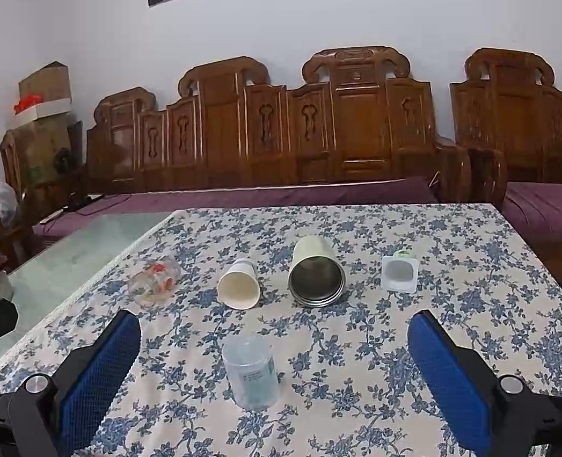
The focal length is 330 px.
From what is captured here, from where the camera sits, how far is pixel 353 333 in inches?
18.03

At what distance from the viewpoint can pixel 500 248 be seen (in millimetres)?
599

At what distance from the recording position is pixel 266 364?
1.090 feet

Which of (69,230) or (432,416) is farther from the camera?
(69,230)

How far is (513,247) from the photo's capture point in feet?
1.95

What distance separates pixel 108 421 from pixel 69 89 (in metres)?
2.40

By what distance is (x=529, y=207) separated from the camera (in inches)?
36.89

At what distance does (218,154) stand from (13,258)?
119.8 centimetres

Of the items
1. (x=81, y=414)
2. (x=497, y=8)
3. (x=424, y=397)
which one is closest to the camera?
(x=81, y=414)

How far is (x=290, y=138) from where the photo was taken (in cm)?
157.8

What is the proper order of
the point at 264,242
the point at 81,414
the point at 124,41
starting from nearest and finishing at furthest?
1. the point at 81,414
2. the point at 264,242
3. the point at 124,41

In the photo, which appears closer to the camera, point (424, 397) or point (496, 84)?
point (424, 397)

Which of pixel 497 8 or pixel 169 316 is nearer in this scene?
pixel 169 316

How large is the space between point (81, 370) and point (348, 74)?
1615 millimetres

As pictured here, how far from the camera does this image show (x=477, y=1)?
3.711 ft

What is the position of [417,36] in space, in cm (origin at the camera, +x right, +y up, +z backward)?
(66.7, 91.9, -130.2)

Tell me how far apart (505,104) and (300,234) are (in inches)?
50.19

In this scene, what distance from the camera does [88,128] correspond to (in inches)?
78.18

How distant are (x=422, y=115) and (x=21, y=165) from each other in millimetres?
2316

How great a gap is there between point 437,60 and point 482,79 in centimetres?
24.5

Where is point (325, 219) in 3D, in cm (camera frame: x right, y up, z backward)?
(11.7, 2.4, -86.5)

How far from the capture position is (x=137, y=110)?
1793mm

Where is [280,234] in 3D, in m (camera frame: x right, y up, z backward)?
(-0.001, -0.014, -0.807)
